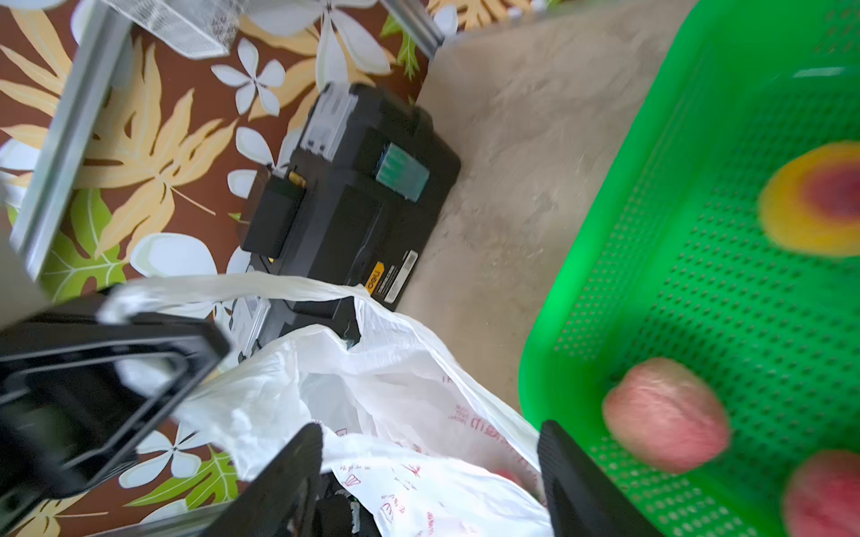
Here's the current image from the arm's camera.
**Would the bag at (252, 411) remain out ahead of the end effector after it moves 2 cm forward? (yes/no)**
yes

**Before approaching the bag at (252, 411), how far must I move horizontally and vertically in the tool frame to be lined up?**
left: 8.7 cm, down: 3.6 cm

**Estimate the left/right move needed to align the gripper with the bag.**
left: 8.7 cm

